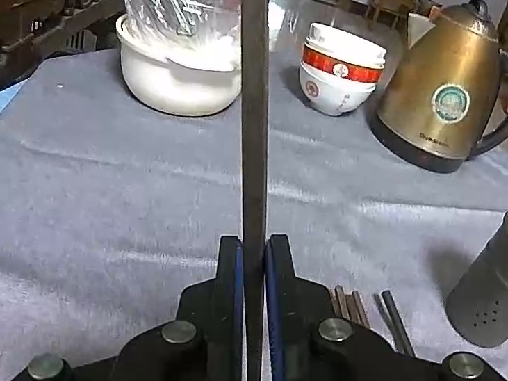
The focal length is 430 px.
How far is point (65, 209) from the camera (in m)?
0.333
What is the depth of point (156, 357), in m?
0.068
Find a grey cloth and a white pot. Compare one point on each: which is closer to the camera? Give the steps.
Grey cloth: pixel (91, 205), depth ≈ 34.6 cm
White pot: pixel (176, 89), depth ≈ 47.7 cm
Depths: 34.6 < 47.7
Closer to the camera: grey cloth
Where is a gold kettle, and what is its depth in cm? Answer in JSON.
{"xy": [434, 110], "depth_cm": 52.4}
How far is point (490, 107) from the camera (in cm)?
53.5
